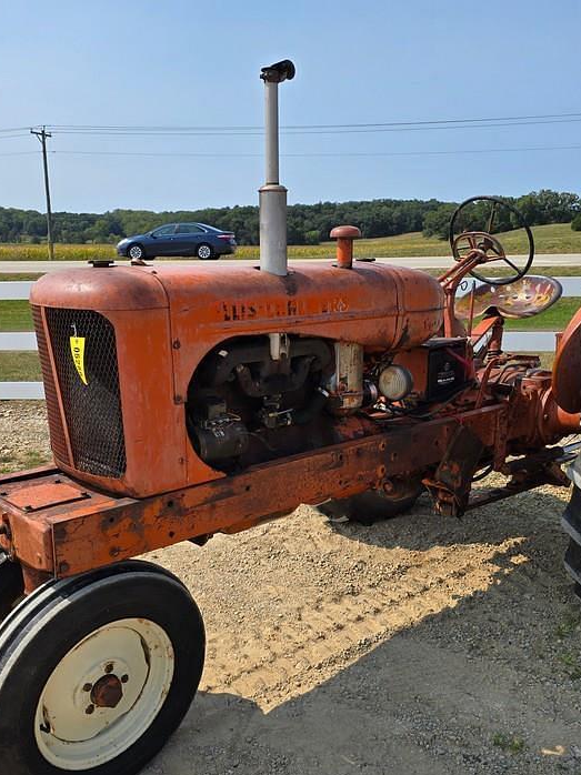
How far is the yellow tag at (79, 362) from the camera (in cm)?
277.1
